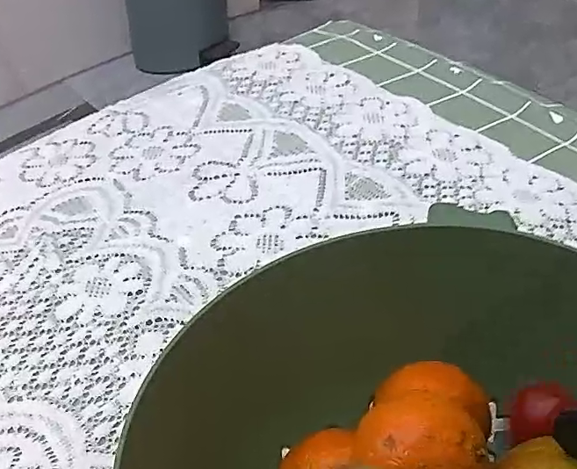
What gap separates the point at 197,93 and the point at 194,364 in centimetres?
36.0

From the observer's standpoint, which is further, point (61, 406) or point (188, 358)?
point (61, 406)

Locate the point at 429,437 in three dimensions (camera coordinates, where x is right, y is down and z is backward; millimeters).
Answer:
(40, 57, -176)

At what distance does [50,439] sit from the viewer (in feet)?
0.888

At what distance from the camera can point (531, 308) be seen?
0.758 ft

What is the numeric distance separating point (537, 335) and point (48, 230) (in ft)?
0.967

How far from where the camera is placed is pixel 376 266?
0.767ft

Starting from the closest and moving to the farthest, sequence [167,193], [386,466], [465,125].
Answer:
1. [386,466]
2. [167,193]
3. [465,125]

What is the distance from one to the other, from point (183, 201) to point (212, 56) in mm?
1245

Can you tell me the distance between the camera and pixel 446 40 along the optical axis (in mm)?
1679

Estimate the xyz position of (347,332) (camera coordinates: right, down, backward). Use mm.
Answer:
(21, 35, -235)

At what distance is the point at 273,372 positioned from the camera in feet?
0.725

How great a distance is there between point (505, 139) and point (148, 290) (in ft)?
0.872

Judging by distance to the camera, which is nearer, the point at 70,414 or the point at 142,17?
the point at 70,414

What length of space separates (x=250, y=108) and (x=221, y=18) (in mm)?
1191

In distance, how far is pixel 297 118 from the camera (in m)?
0.470

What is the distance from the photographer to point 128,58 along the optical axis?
1.683m

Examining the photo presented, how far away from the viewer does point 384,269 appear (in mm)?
234

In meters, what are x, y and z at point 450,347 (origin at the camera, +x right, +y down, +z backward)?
(0.062, 0.043, -0.243)

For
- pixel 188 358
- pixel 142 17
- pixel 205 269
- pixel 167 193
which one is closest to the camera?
pixel 188 358

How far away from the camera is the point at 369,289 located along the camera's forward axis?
0.770 ft

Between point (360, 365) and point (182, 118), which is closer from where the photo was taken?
point (360, 365)

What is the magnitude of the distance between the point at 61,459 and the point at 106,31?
5.130 feet
